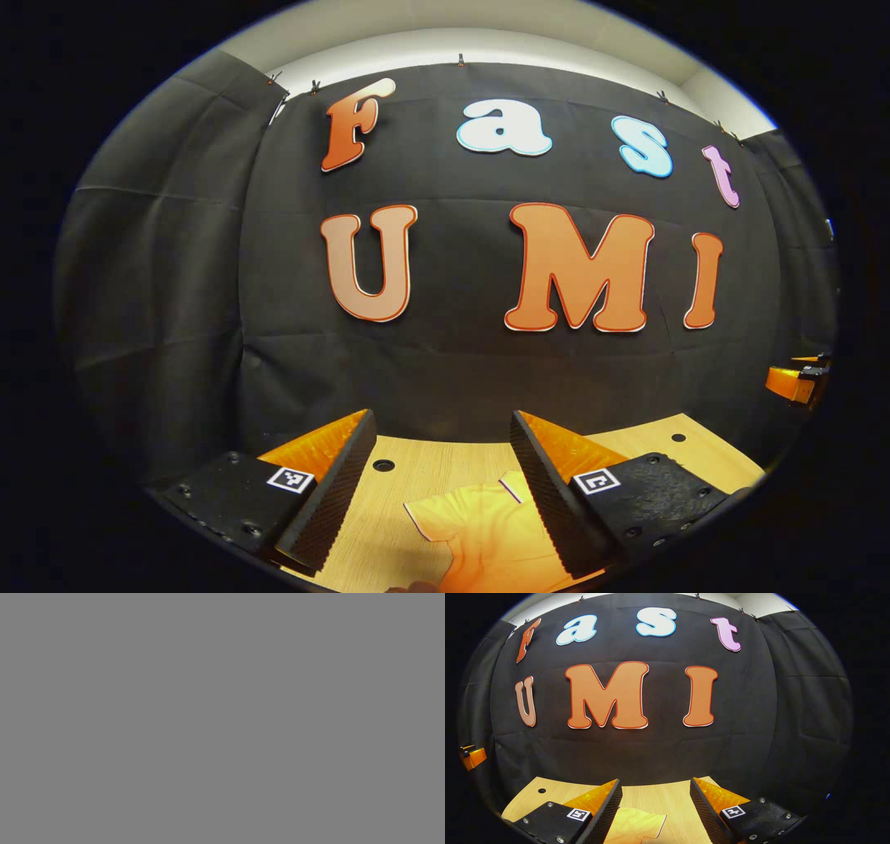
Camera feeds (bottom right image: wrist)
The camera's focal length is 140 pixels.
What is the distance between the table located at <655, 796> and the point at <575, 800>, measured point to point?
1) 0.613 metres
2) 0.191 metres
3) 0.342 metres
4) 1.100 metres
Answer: 1) 0.613 metres
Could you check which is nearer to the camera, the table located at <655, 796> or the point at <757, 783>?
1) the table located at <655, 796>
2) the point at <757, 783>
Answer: 1) the table located at <655, 796>
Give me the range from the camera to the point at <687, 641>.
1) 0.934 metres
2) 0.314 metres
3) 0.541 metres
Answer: 3) 0.541 metres
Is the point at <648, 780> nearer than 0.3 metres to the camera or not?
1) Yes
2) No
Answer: 2) No
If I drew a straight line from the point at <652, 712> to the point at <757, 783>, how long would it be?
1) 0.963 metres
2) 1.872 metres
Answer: 1) 0.963 metres
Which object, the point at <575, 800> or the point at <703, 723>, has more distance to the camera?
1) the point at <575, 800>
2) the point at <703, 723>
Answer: 2) the point at <703, 723>
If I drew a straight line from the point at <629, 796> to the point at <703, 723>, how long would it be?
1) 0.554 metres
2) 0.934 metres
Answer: 1) 0.554 metres
